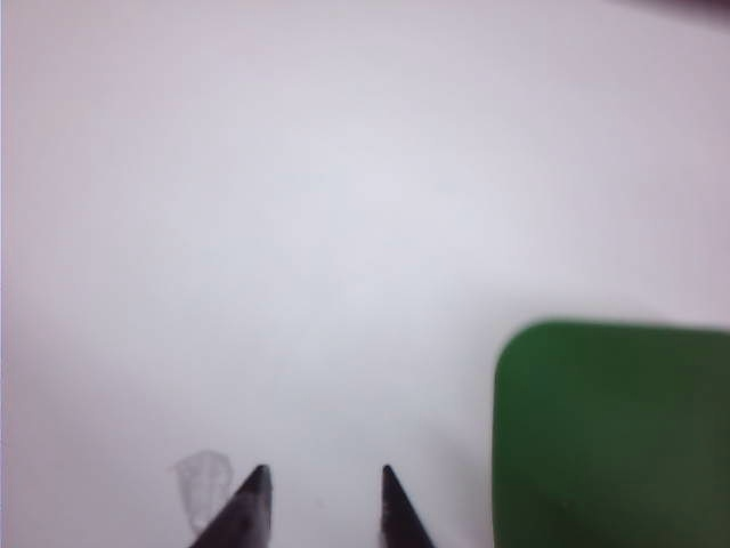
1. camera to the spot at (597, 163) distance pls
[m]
0.233 m
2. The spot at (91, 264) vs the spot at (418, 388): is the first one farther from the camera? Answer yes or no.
yes
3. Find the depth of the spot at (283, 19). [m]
0.301 m
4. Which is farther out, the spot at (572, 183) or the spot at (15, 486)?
the spot at (15, 486)
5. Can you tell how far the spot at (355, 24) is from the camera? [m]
0.286 m
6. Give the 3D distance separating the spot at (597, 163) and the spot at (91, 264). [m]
0.282 m
